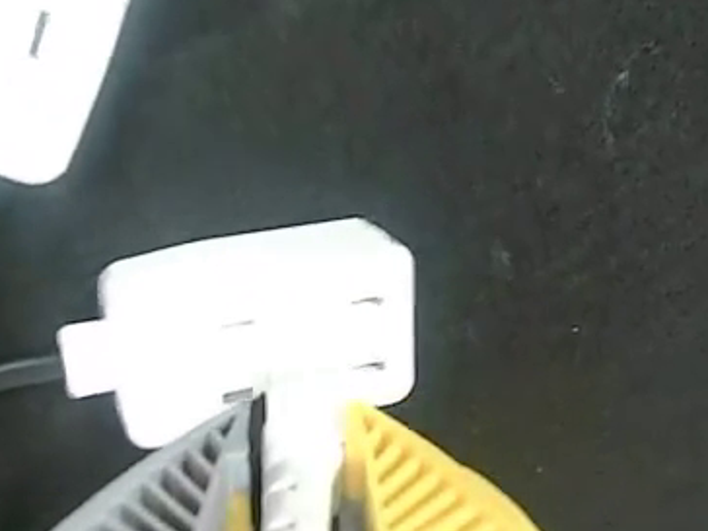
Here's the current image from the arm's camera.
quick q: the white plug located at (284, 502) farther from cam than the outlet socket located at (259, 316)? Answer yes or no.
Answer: no
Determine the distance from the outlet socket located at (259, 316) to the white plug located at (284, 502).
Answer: 0.035 metres
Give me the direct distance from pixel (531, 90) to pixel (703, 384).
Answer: 0.084 metres
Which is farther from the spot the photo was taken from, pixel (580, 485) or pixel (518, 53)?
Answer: pixel (580, 485)
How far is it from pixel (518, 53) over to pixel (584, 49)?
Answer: 0.014 metres
